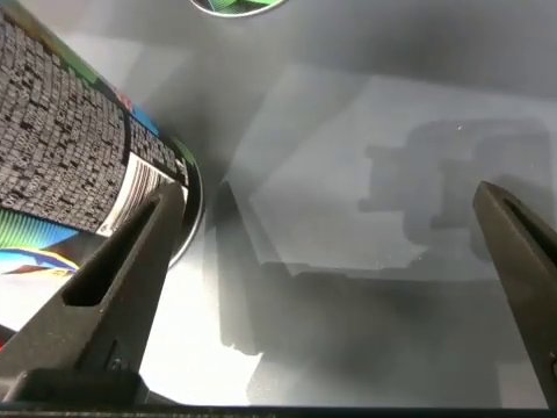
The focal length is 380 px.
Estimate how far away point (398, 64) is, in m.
0.151
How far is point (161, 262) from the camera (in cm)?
10.4
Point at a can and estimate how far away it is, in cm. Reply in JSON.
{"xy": [51, 156], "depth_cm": 8.7}
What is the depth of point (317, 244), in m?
0.135
